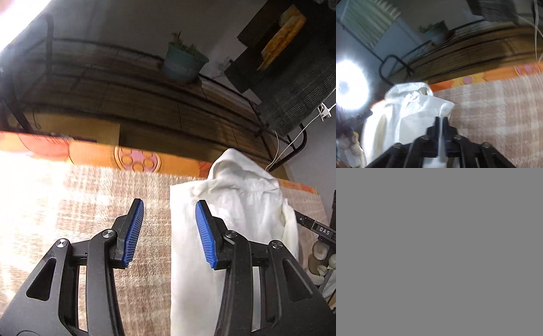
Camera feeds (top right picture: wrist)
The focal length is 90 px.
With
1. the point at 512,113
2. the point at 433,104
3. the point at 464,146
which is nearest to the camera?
the point at 464,146

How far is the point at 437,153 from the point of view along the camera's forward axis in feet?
0.192

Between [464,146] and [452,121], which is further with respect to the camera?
[452,121]

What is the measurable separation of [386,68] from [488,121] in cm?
106.7

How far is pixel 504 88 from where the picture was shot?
0.343 feet

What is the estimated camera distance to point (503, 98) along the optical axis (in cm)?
9.8

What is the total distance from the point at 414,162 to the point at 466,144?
0.043m

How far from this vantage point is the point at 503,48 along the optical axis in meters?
0.534

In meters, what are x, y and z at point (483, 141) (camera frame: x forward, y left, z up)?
(0.081, -0.052, -0.064)

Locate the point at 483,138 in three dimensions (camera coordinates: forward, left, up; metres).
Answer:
(0.084, -0.052, -0.062)

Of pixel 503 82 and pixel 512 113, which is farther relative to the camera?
pixel 503 82

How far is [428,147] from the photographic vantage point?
0.062 m

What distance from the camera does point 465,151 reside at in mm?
52

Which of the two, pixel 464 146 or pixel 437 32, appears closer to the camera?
pixel 464 146

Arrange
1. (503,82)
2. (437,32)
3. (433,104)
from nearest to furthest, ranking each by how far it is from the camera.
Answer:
(503,82), (433,104), (437,32)

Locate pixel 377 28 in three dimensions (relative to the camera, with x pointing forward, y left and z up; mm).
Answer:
(461, 446, 426)

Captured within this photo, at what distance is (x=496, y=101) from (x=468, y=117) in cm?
4.3

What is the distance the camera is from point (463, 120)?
113mm

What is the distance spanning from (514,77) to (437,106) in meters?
0.127

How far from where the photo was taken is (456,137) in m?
0.069

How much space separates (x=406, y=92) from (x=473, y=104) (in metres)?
0.145

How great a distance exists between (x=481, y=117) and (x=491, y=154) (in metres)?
0.059

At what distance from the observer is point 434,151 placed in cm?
5.8
